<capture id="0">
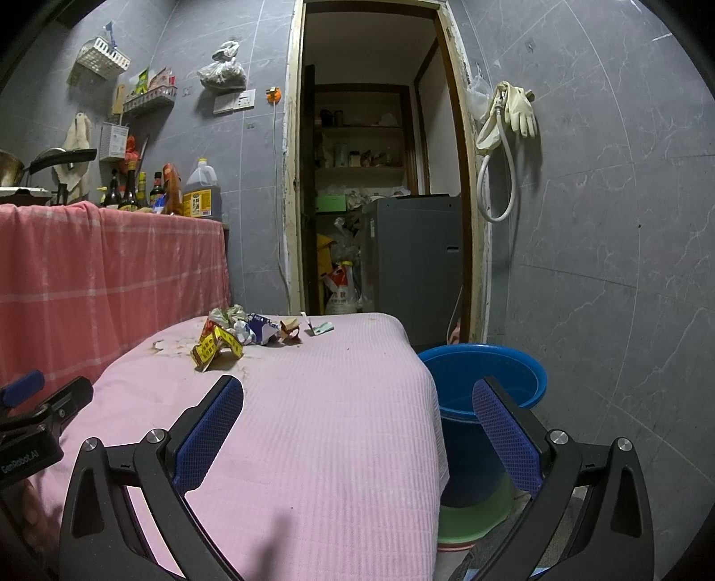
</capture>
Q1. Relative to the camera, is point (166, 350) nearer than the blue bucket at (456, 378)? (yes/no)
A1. Yes.

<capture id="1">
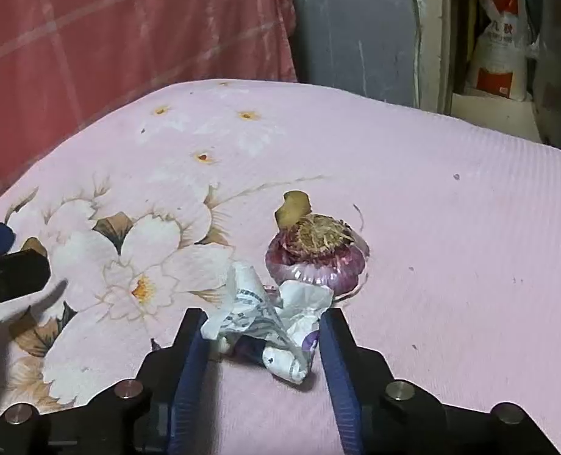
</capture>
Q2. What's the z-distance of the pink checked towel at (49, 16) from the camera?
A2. 235 millimetres.

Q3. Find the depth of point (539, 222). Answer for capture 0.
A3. 746 millimetres.

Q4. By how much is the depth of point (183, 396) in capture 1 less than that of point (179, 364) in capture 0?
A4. 212 millimetres.

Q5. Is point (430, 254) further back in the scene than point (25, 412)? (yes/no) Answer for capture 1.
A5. Yes.

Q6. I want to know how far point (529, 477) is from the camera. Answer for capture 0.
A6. 56 millimetres.

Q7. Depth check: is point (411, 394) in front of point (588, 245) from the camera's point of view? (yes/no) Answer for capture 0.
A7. Yes.

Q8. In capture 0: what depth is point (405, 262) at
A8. 1320 millimetres.

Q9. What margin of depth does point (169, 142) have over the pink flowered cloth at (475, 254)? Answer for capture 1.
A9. 90 millimetres.

